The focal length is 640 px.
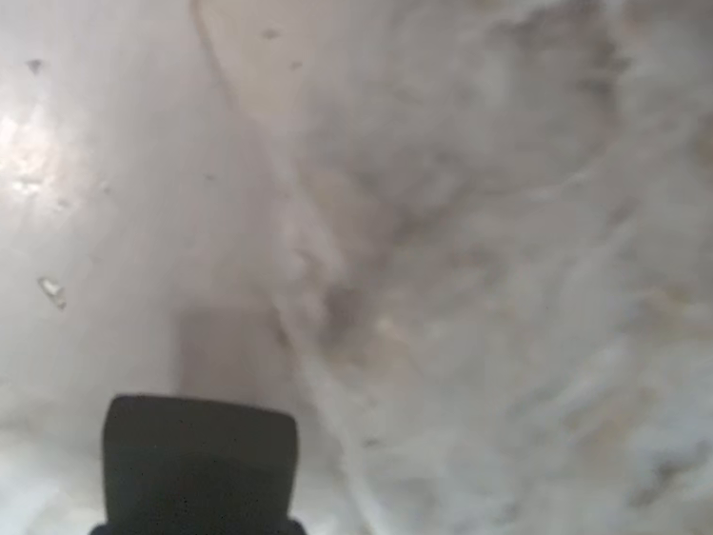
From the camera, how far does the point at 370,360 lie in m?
0.11

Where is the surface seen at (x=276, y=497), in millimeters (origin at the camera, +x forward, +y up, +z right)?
(82, -26, -11)

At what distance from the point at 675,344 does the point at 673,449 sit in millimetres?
19

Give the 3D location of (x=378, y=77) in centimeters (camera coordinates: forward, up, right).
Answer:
(8.8, 2.4, 0.2)

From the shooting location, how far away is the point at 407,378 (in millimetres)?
110

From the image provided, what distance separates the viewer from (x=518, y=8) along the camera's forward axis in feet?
0.29

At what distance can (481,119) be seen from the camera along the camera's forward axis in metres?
0.09

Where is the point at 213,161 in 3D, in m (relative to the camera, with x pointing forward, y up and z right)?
(0.089, 0.014, -0.021)

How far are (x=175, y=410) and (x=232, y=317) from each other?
0.065 ft

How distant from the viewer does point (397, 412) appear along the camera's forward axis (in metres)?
0.11

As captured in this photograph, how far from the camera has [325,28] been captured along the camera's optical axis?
84 millimetres

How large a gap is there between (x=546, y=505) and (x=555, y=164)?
0.188 feet

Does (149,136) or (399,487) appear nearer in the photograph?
(149,136)

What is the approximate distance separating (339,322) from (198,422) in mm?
29

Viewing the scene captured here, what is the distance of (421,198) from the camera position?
0.10m

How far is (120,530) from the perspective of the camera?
3.24 inches

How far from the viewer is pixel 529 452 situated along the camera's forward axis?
4.70 inches

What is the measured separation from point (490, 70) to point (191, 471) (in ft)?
0.20

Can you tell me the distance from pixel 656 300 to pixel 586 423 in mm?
22

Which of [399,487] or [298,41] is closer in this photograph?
[298,41]

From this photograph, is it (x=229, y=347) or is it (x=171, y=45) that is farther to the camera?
(x=229, y=347)
